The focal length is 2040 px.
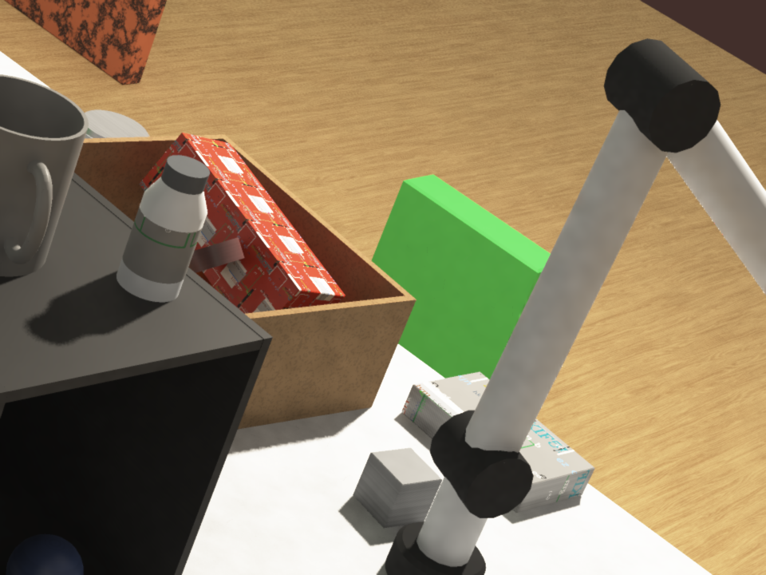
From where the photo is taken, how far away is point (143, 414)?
1.486 meters

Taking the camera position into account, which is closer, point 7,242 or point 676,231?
point 7,242

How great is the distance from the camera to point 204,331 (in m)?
1.379

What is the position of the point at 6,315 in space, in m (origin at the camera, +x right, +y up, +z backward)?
(-0.240, -0.018, -1.306)

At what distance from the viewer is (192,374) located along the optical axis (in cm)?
144.7

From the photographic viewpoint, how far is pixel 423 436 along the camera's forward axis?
189.2 cm

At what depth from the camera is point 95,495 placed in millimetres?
1532

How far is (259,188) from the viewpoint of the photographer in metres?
1.907

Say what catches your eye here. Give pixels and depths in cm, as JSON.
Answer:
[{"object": "box", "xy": [259, 231], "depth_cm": 183.0}]

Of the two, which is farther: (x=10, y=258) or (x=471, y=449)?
(x=471, y=449)

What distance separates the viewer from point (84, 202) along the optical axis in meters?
1.481

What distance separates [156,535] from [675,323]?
10.369ft

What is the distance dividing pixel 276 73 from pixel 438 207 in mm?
1835

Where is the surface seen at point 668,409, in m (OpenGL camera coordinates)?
(0.581, -0.248, -4.162)

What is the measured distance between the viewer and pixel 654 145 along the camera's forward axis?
149.1 cm

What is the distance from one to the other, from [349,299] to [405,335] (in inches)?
56.01

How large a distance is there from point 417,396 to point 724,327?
9.249 feet

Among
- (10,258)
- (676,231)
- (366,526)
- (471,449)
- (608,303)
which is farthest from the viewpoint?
(676,231)
